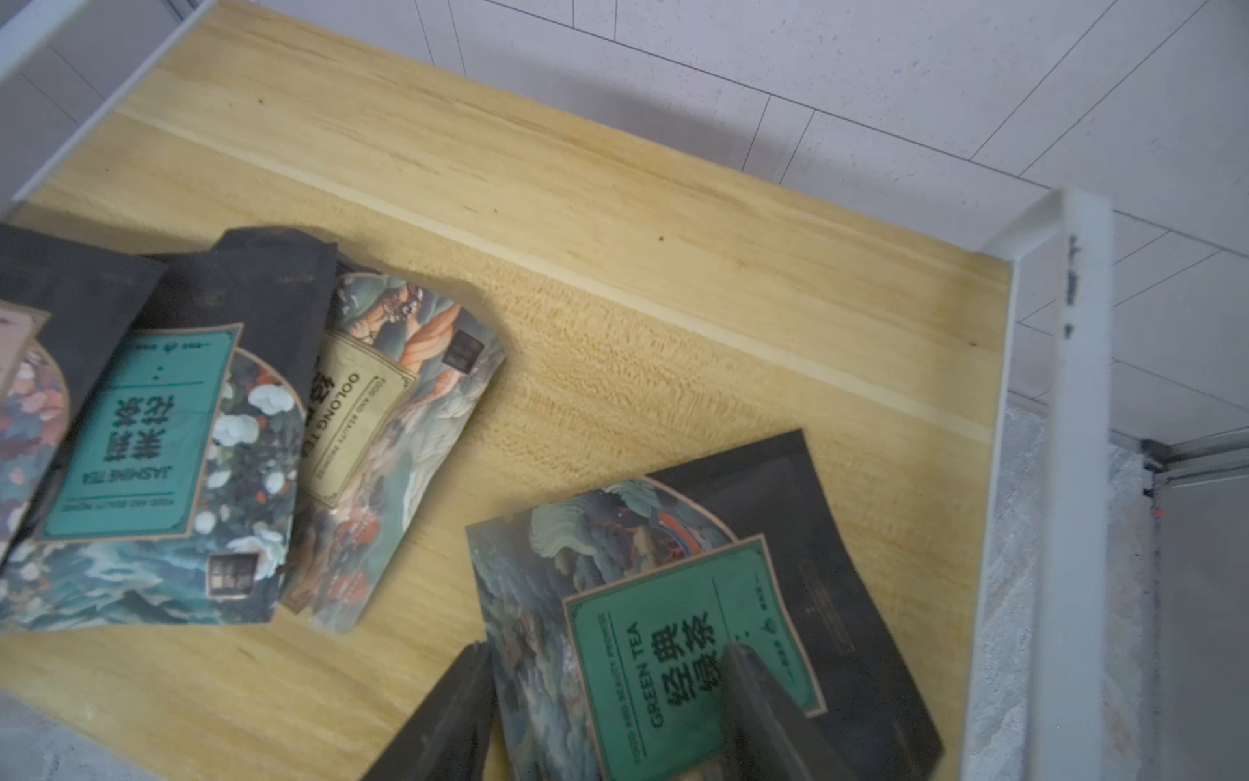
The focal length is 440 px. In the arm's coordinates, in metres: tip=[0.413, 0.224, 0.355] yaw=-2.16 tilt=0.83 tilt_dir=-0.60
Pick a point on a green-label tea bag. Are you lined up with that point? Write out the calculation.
Green-label tea bag: pixel (676, 608)
Going straight down, the gripper lands at: (608, 664)
Offset right in the image ≈ 0.016 m
Offset up in the image ≈ 0.011 m
Image right, in the arm's axes = (cos(yaw), sin(yaw)) = (cos(-2.16), sin(-2.16)) = (-0.556, -0.831)
Image up, in the arm's axes = (-sin(yaw), cos(yaw)) = (0.831, -0.556)
Move = offset right × image right + offset up × image up = 0.016 × (-0.556, -0.831) + 0.011 × (0.831, -0.556) = (0.000, -0.019) m
Goal = tip + move = (0.413, 0.224) + (0.000, -0.019) = (0.413, 0.205) m
Length of the move = √(0.000² + (-0.019)²) = 0.019 m
Lined up (within 0.02 m)? 0.019 < 0.02, so yes
